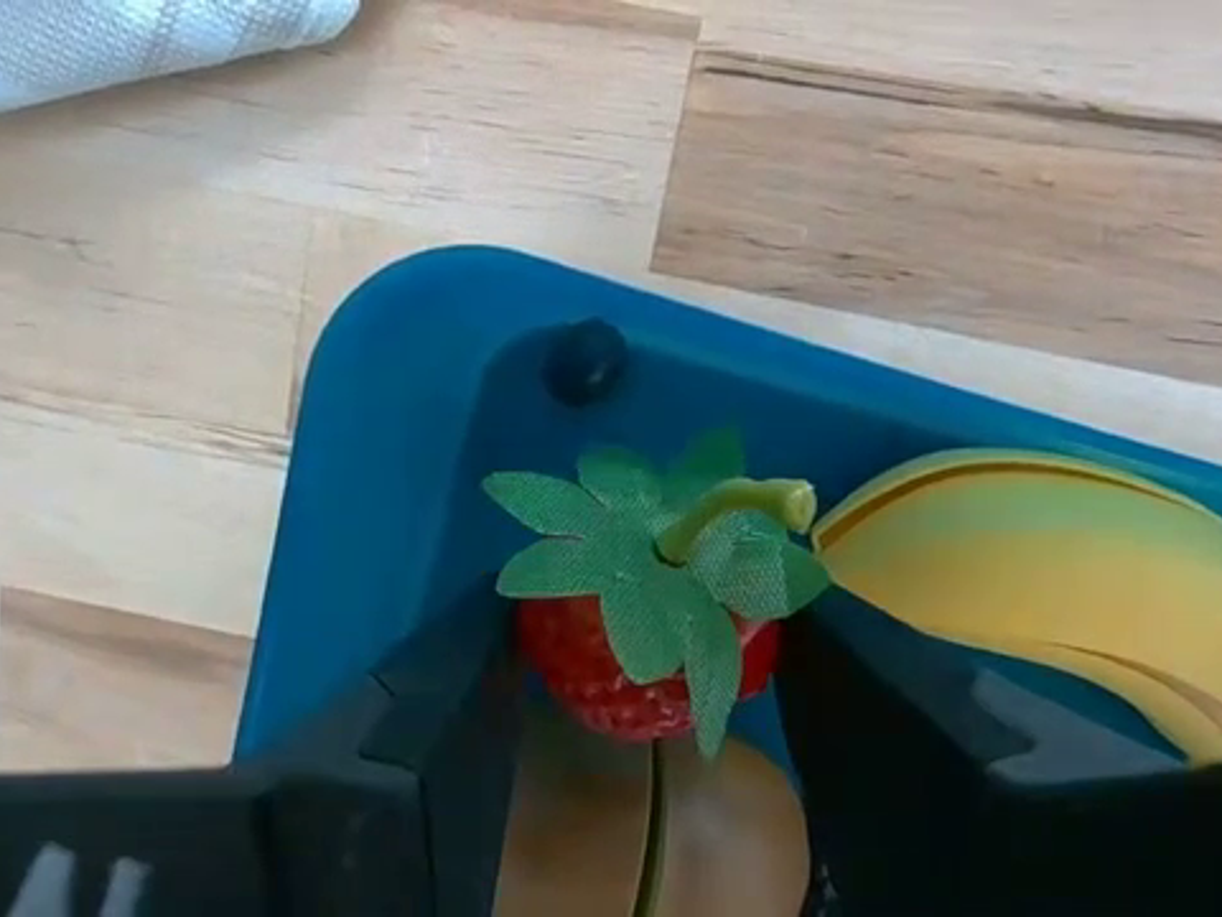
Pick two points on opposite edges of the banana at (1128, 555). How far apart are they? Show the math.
Real size: about 3.3 cm
Edges: (1073, 673), (1160, 488)
Apparent size = sqrt((1160 - 1073)^2 + (673 - 488)^2) = 204 px
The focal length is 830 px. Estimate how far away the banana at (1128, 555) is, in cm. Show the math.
Depth = focal length * real size / apparent size = 830 * 3.3 / 204 = 13.4 cm
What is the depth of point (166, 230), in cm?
15.4
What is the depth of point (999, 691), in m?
0.07
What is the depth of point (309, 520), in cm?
9.8
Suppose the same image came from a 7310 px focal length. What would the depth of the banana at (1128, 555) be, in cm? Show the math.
Depth = focal length * real size / apparent size = 7310 * 3.3 / 204 = 118.2 cm
